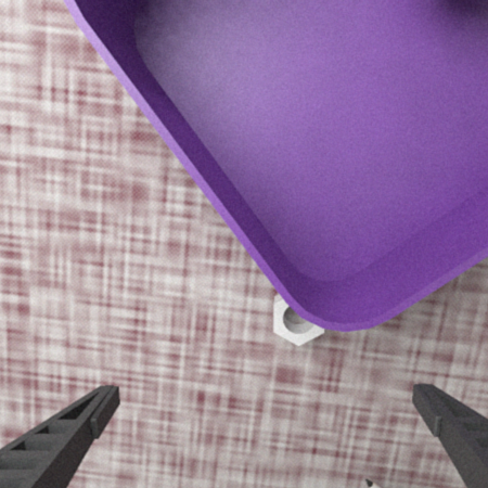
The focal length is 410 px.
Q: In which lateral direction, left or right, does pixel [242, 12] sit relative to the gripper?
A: Left, judging by the image.
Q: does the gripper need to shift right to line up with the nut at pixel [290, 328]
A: Yes
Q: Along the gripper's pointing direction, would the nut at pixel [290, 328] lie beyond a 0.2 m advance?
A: No
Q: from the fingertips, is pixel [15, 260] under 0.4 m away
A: Yes
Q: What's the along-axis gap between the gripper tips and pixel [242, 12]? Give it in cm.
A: I'd say 9.0 cm.
